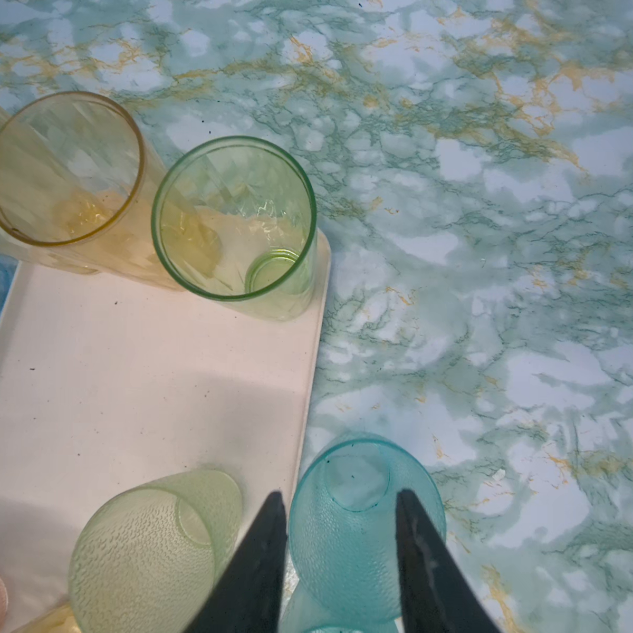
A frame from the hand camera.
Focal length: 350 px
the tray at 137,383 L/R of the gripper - Left
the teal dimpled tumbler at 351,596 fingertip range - 11 centimetres
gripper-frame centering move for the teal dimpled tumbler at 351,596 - Right 1 centimetre, then down 11 centimetres
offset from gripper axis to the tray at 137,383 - Left 16 centimetres, down 10 centimetres
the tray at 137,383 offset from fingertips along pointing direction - 18 centimetres
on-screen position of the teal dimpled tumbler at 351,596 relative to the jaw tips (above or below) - Below
